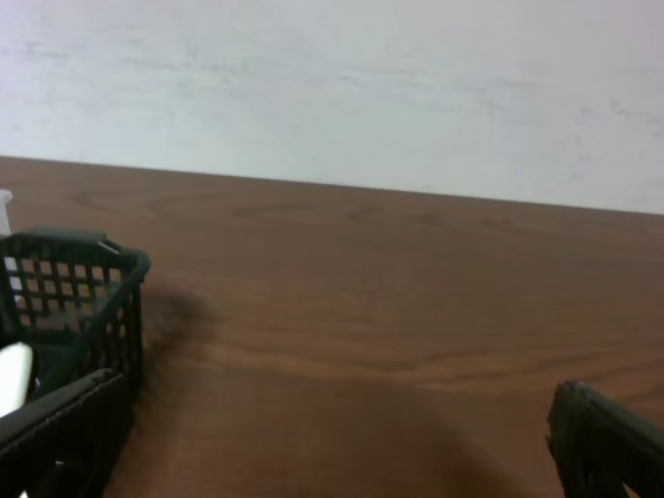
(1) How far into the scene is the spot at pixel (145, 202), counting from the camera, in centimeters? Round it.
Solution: Maybe 54 cm.
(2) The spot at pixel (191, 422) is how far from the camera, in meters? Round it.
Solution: I'd say 0.28 m.
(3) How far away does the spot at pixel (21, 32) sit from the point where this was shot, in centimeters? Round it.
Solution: About 53 cm.
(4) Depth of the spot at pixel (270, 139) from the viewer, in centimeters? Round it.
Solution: Maybe 57 cm.
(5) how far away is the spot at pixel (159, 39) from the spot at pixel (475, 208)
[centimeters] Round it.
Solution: That's roughly 44 cm.
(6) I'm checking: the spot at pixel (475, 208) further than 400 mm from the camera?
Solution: yes
